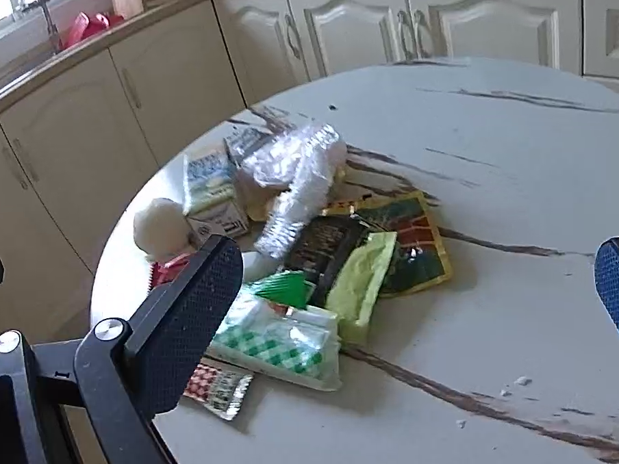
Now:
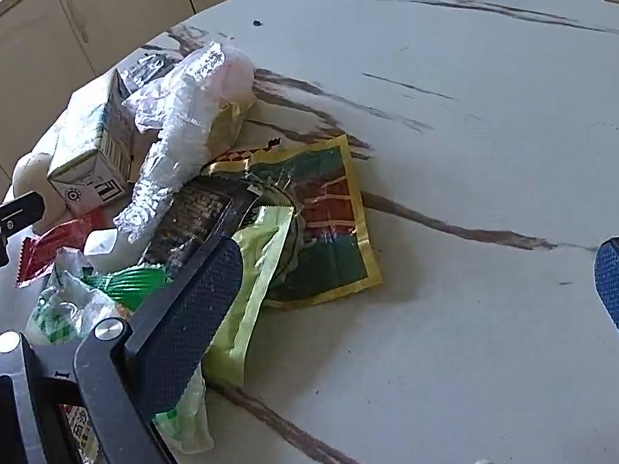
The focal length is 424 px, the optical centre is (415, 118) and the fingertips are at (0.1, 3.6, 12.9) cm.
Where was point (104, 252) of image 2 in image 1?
[250, 265]
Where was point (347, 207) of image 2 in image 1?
[429, 233]
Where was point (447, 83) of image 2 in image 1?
[490, 155]
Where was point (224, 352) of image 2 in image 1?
[351, 322]
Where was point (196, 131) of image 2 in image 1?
[324, 184]
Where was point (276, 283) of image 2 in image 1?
[384, 280]
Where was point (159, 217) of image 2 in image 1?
[294, 241]
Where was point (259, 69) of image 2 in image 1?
[347, 144]
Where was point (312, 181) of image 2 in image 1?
[401, 218]
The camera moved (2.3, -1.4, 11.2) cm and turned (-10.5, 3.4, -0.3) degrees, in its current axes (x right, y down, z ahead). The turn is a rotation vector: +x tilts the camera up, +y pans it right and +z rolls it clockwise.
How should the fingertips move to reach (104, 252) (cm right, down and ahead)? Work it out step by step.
In image 1: (250, 265)
Lens distortion: too large to triangulate
Depth ≈ 15.9 cm
Right of the camera ≈ -15.3 cm
Down from the camera ≈ 6.6 cm
Offset = (right, down, depth) - fingertips = (-15.3, 6.6, 15.9) - (0.1, 3.6, 12.9) = (-15.4, 3.0, 3.0) cm
Between the fingers? no
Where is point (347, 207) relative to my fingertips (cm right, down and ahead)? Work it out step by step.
In image 1: (429, 233)
Lens distortion: small
With the camera's turn undone = (429, 233) rotated by (10.5, -3.4, 0.3) degrees = (403, 153)
Parallax in x = 403 - 347 = 56 px
Pixels from centre = 403 - 415 = -12 px
Depth = (focal length × move right - pixels from centre × move ahead) / parallax = (424 × 2.3 - (-12) × 11.2) / 56 = (975.2 - (-134.4)) / 56 = 1109.6 / 56 = 19.8 cm
Right of the camera = (x - centre x) × depth / focal length = (347 - 415) × 19.8 / 424 = -3.2 cm
Down from the camera = (y - centre y) × depth / focal length = (207 - 118) × 19.8 / 424 = 4.2 cm
Offset = (right, down, depth) - fingertips = (-3.2, 4.2, 19.8) - (0.1, 3.6, 12.9) = (-3.3, 0.6, 6.9) cm
Between the fingers? no
